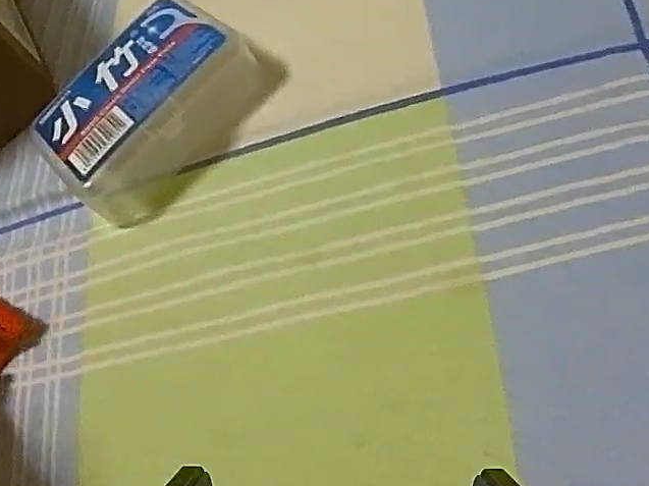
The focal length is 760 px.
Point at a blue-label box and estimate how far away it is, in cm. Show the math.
Position in the image: (144, 108)
Endpoints: (70, 190), (234, 31)
Size in the image = sqrt((234 - 70)^2 + (190 - 31)^2) = 228 px
True size: about 8.5 cm
Depth = focal length * true size / size in the image = 760 * 8.5 / 228 = 28.3 cm
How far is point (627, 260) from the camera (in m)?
0.222
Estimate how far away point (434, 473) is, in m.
0.217
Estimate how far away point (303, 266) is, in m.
0.259
